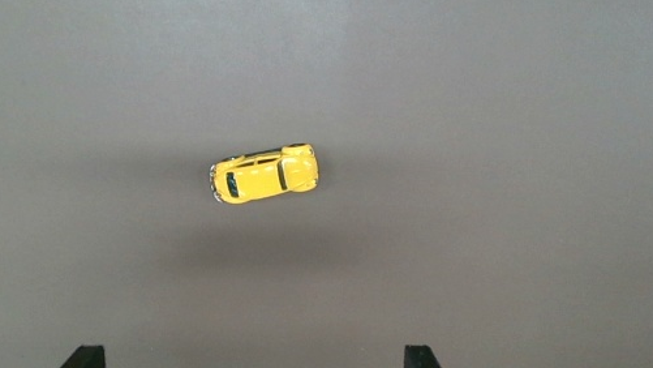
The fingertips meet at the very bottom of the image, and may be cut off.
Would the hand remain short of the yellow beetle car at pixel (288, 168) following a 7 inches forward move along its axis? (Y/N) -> Y
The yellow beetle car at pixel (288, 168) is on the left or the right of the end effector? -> right
